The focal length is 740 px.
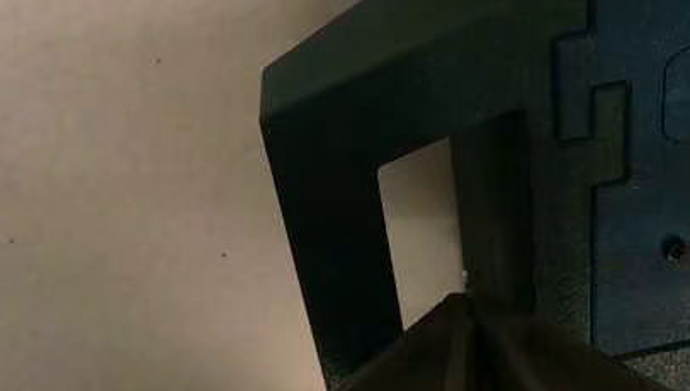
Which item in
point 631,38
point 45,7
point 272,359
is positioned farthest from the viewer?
point 272,359

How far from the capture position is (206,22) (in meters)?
0.17

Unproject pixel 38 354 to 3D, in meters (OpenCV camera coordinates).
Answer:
(-0.086, 0.045, 0.218)

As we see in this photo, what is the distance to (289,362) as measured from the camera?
0.22 m

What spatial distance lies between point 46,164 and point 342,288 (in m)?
0.11

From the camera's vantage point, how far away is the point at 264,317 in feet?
0.71

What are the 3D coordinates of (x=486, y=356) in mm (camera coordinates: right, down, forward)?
(23, 26, 119)

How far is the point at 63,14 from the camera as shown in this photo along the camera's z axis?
17.3 centimetres

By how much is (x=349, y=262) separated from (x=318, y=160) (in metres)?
0.02

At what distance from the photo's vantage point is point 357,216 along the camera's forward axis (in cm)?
11.0

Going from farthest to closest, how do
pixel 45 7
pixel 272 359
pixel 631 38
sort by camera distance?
1. pixel 272 359
2. pixel 45 7
3. pixel 631 38

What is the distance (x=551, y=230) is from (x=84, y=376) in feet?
0.53

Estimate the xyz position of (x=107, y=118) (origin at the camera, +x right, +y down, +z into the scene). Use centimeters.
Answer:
(-5.7, -1.9, 18.5)

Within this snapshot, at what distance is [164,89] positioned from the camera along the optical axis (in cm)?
18.2

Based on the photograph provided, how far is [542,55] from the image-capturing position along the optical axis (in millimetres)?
101

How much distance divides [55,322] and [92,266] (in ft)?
0.07

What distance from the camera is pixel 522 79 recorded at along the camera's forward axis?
0.10 m

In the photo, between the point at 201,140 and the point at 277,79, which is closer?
the point at 277,79

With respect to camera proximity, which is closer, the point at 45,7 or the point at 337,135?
the point at 337,135

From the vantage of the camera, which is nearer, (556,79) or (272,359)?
(556,79)

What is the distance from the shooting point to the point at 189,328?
216 mm
